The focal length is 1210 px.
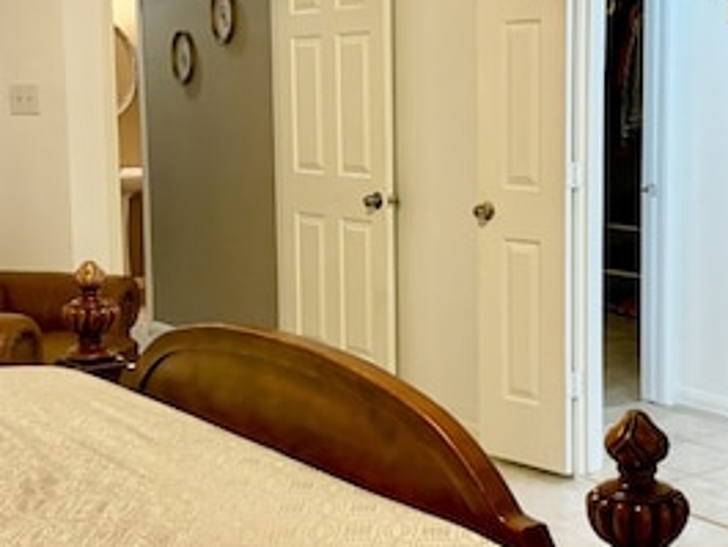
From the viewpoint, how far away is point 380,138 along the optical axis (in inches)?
187

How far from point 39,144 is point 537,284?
199cm

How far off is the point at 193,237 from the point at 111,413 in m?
4.11

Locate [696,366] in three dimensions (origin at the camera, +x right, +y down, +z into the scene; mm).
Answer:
(1413, 394, 5149)

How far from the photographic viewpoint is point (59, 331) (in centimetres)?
435

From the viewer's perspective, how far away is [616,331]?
643 centimetres

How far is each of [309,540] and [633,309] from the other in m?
5.00

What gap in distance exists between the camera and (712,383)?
5085 millimetres

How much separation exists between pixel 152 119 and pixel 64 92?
1.81 meters

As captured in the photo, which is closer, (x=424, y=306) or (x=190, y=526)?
(x=190, y=526)

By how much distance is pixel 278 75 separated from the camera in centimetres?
522

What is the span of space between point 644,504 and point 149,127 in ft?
17.5

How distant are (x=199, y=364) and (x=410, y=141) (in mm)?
2630

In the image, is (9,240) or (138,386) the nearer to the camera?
(138,386)

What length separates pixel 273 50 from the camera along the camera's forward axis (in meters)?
5.27

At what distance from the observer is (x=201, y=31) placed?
5920 millimetres

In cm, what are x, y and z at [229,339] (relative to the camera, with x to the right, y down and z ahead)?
(-24, 12, 217)

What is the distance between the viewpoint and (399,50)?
15.5 ft

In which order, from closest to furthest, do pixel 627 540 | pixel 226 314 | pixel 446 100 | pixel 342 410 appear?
pixel 627 540
pixel 342 410
pixel 446 100
pixel 226 314

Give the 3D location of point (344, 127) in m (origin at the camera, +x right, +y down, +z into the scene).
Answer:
(-0.08, -0.59, 4.91)

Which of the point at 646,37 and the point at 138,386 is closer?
the point at 138,386

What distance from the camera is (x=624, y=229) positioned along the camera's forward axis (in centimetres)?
613

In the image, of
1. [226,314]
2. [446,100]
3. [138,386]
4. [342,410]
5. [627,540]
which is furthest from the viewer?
[226,314]
